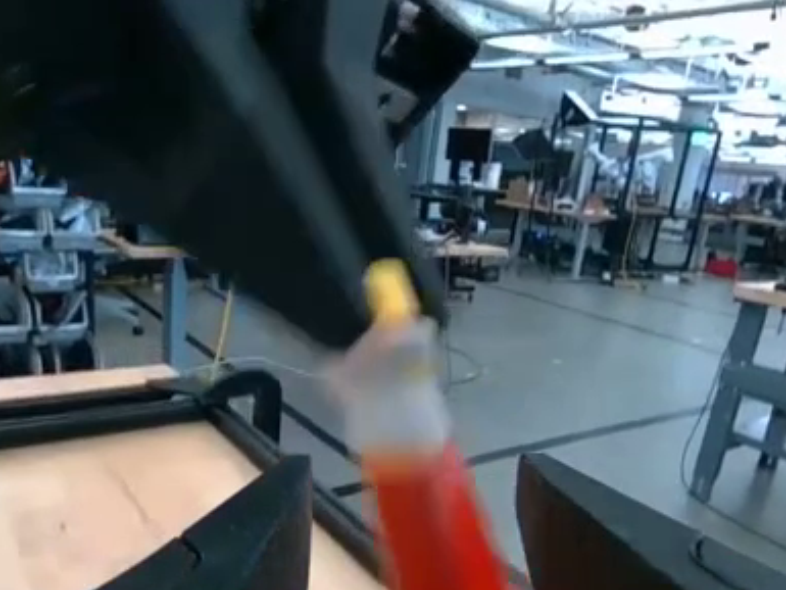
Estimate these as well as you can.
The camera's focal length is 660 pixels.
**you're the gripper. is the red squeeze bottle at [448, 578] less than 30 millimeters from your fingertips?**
yes

